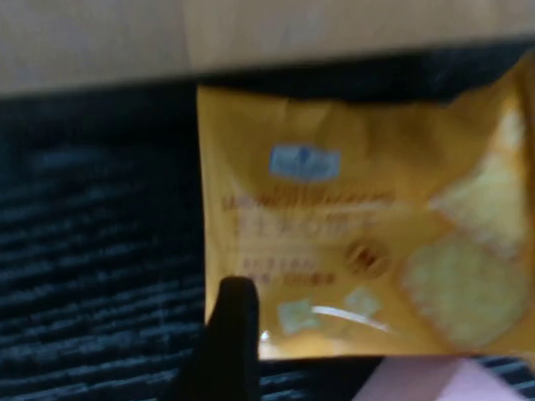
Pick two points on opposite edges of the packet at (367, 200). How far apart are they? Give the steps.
True span ≈ 5.7 cm
Edges: (366, 104), (369, 354)
Span in pixels = sqrt((369 - 366)^2 + (354 - 104)^2) = 250 px
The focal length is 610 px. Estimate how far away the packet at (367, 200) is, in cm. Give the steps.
Depth = focal length * true span / span in pixels = 610 * 5.7 / 250 = 13.9 cm
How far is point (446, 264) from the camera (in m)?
0.127
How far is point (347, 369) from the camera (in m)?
0.146
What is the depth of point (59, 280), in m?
0.148
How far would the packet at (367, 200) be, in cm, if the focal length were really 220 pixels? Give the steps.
Depth = focal length * true span / span in pixels = 220 * 5.7 / 250 = 5.0 cm
